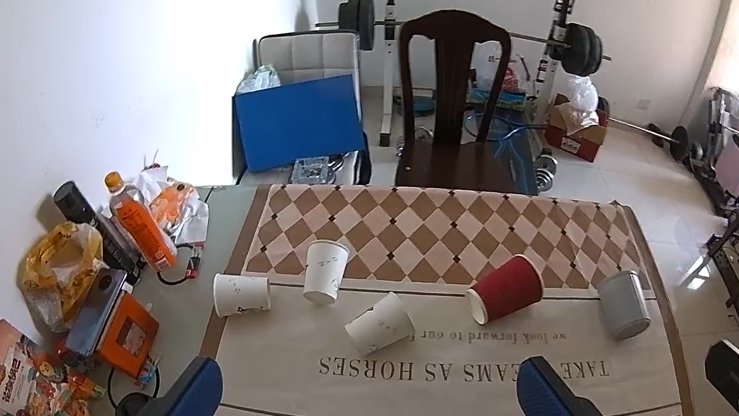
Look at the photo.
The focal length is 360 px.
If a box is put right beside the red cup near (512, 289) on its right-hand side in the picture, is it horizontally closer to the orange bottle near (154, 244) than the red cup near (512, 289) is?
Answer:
No
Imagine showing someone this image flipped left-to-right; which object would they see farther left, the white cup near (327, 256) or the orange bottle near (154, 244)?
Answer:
The white cup
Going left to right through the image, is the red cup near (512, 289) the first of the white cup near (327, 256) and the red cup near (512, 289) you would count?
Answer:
No
